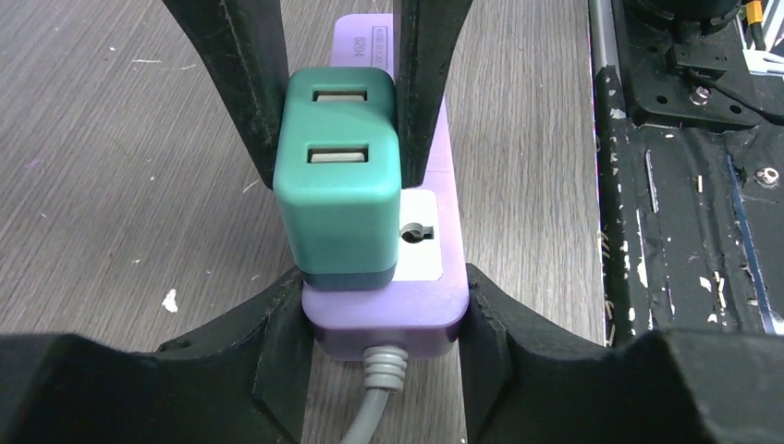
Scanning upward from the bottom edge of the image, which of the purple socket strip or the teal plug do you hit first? the purple socket strip
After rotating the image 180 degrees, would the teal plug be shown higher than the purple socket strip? no
